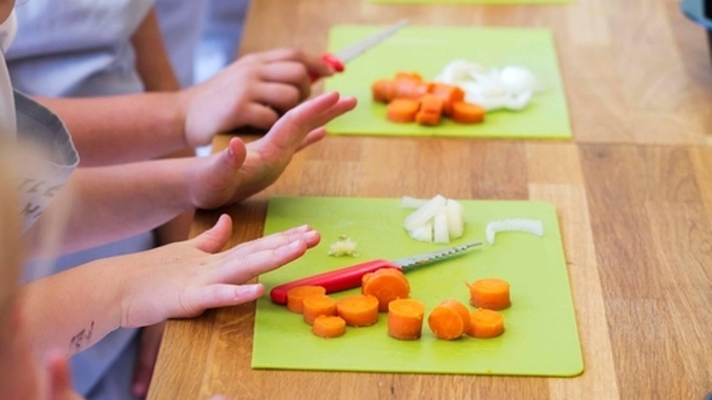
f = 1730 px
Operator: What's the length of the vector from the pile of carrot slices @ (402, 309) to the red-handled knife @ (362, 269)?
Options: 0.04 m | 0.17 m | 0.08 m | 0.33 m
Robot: 0.08 m
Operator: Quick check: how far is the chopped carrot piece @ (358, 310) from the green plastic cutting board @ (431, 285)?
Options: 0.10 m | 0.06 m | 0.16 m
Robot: 0.10 m
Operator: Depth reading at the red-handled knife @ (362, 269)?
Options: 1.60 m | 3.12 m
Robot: 1.60 m
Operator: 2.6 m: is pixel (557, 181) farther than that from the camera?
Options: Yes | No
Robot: No
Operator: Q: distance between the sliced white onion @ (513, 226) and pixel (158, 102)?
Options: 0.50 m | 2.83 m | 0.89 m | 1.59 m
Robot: 0.50 m
